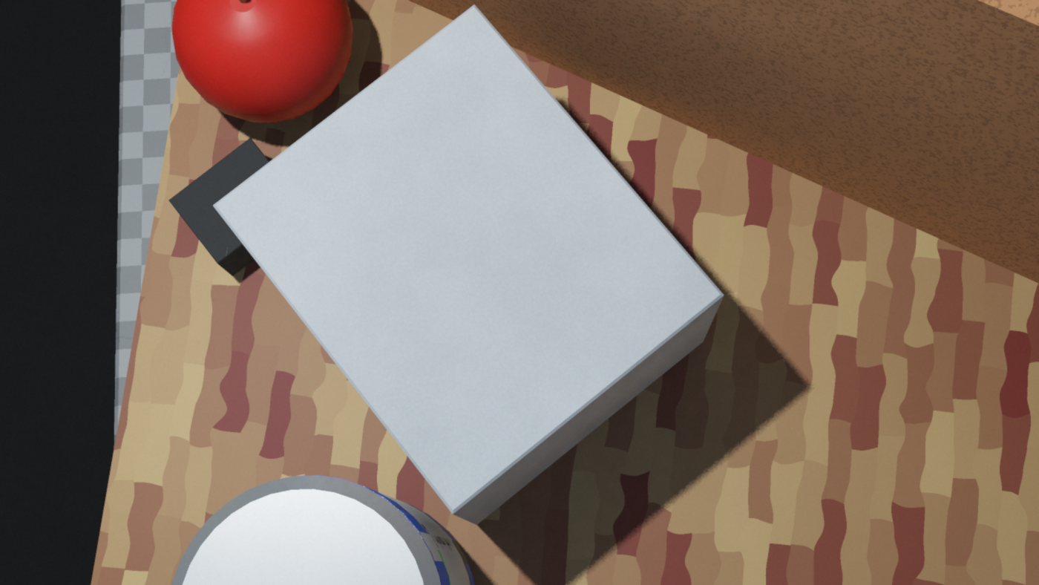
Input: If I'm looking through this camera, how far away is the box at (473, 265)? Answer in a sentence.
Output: The box at (473, 265) has a depth from the camera of 405 millimeters.
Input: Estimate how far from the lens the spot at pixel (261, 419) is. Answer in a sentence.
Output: The spot at pixel (261, 419) has a depth from the camera of 482 millimeters.
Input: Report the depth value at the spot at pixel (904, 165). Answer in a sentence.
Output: In camera coordinates, the spot at pixel (904, 165) has a depth of 435 millimeters.
